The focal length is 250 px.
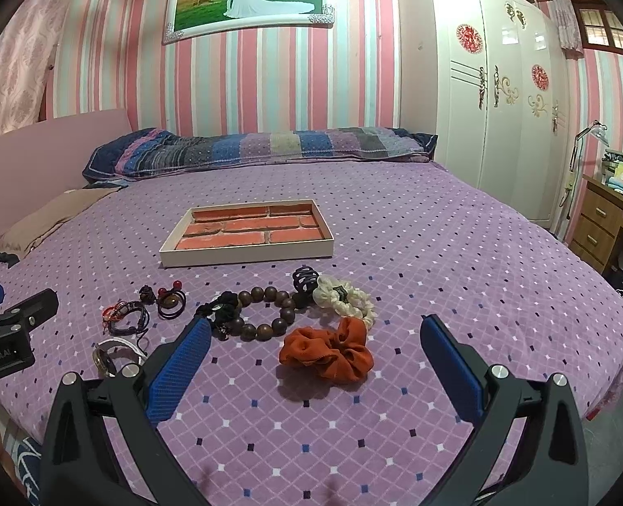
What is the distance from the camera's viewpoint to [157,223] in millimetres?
632

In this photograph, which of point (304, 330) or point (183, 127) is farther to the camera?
point (183, 127)

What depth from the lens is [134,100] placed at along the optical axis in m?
1.475

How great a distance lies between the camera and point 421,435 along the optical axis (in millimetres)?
187

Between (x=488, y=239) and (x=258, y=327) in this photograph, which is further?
(x=488, y=239)

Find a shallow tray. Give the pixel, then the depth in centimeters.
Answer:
[247,256], 44.6 centimeters

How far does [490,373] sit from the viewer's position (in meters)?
0.062

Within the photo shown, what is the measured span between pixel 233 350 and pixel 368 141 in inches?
54.87

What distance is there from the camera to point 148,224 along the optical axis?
0.627m

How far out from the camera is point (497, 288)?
35.2cm

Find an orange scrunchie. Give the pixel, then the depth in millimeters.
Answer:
(327, 353), 218 millimeters

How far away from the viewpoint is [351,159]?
130.2 centimetres

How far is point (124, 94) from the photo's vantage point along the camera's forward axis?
4.667 feet

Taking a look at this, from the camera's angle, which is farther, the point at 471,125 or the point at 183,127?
the point at 183,127

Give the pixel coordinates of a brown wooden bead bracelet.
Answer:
(263,314)

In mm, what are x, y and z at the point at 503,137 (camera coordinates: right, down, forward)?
(1343, -793, 1254)

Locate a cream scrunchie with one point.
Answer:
[346, 301]

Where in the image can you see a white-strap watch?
(116, 353)

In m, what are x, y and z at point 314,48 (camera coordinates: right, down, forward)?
(0.022, -1.535, 1.455)

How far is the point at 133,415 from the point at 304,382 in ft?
0.740

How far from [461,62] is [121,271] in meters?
1.894

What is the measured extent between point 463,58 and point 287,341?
178.8cm
